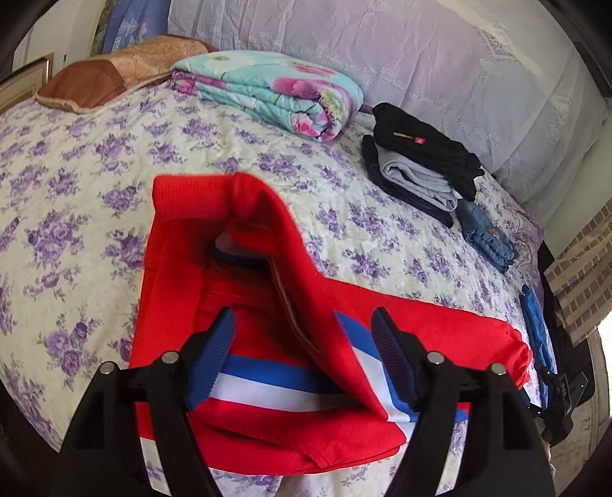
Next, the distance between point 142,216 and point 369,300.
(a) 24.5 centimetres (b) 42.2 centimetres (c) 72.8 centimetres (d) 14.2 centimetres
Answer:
a
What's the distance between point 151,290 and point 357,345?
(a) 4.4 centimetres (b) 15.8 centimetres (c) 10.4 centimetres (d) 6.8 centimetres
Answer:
b
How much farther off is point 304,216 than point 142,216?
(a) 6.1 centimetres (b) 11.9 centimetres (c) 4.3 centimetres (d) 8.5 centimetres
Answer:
d
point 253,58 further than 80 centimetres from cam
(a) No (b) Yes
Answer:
a
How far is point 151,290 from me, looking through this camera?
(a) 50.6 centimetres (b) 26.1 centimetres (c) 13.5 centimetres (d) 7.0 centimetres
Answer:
c
